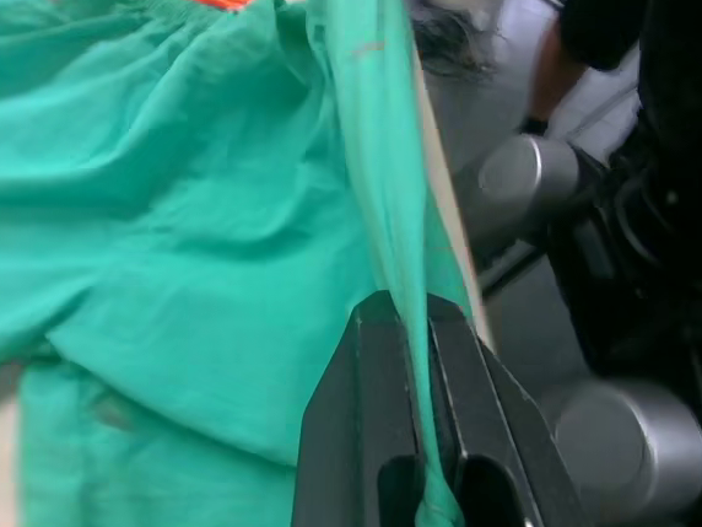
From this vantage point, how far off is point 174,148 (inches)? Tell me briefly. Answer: In this image, the depth of point 174,148 is roughly 9 inches.
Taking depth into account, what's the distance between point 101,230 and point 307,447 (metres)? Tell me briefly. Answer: Measured point to point, point 101,230 and point 307,447 are 0.19 metres apart.
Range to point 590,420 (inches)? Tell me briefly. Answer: In camera coordinates, point 590,420 has a depth of 14 inches.
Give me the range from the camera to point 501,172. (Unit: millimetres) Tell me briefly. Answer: The distance between the lens and point 501,172 is 466 millimetres.
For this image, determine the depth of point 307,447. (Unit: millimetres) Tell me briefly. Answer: Point 307,447 sits 60 millimetres from the camera.
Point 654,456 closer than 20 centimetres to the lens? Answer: No.
